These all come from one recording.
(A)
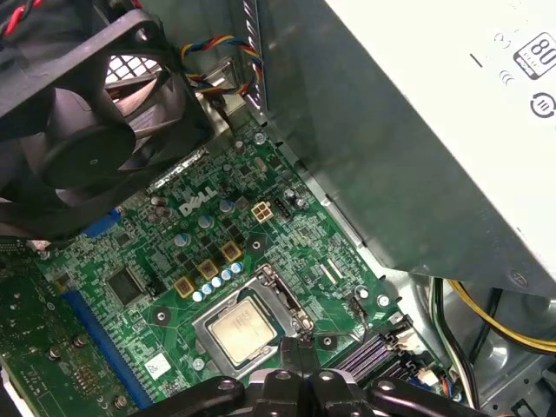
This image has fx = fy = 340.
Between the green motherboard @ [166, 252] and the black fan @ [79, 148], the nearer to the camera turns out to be the black fan.
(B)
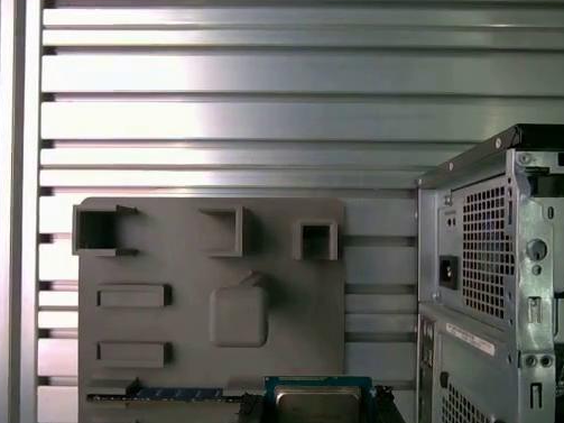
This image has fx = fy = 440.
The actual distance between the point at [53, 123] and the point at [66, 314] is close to 162 millimetres.
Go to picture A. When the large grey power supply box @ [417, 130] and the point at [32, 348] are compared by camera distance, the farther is the point at [32, 348].
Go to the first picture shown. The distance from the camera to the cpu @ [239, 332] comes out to 212 millimetres.
